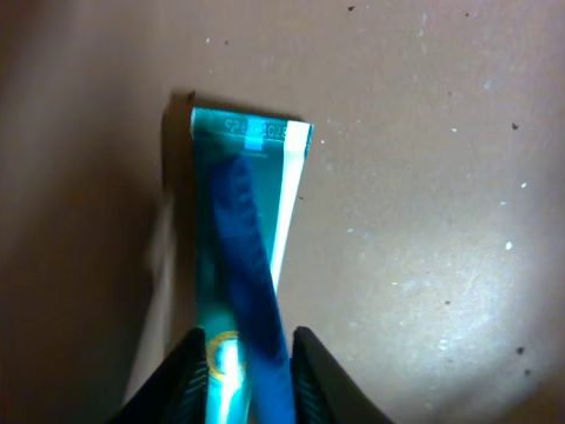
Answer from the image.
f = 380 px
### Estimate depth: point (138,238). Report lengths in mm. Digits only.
121

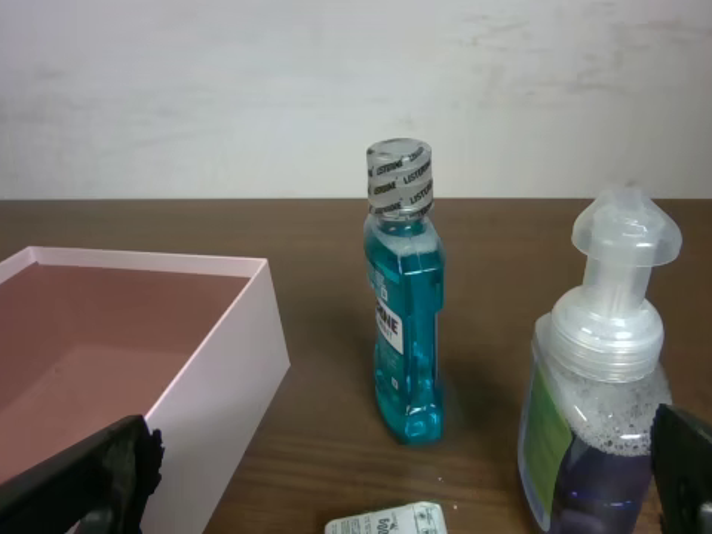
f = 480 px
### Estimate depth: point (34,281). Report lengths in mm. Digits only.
367

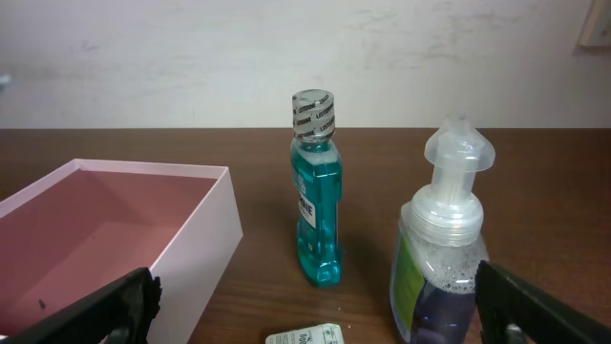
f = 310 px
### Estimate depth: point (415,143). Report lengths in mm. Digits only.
544

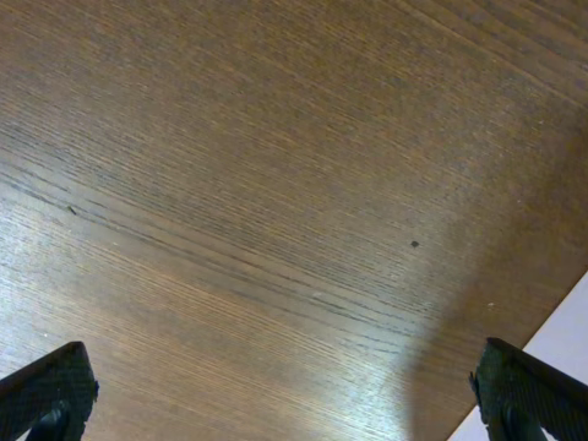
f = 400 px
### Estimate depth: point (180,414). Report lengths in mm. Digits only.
273

